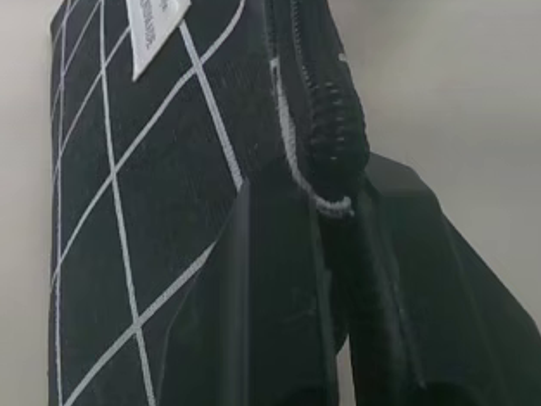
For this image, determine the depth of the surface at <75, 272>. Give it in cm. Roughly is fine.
18 cm.
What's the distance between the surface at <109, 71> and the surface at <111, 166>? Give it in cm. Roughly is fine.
4 cm.
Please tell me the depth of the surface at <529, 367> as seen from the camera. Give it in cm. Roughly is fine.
6 cm.
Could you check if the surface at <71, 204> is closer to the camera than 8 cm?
Nope.
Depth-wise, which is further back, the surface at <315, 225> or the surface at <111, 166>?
The surface at <111, 166>.
